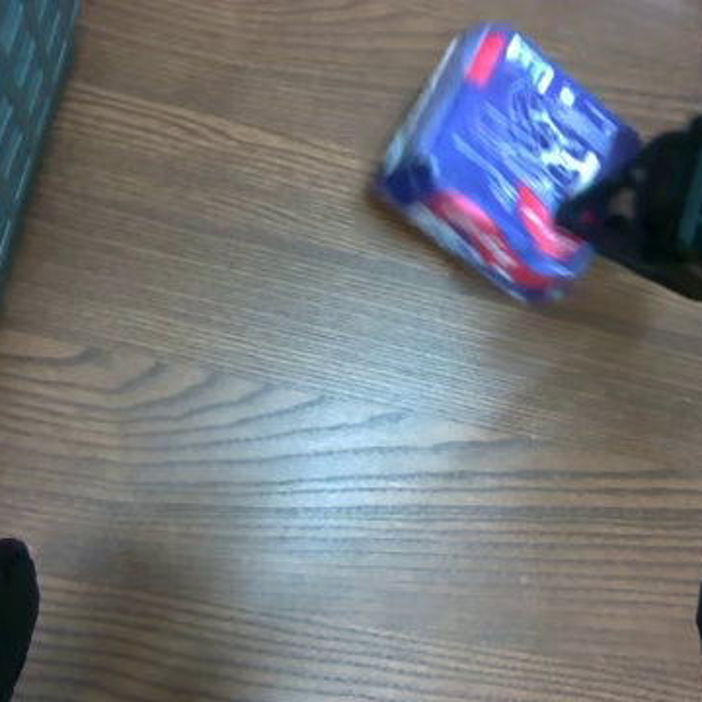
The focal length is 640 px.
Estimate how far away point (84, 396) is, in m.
0.346
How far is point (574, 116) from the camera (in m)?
0.375
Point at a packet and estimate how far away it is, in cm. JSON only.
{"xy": [513, 135], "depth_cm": 36.3}
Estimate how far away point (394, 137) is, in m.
0.416
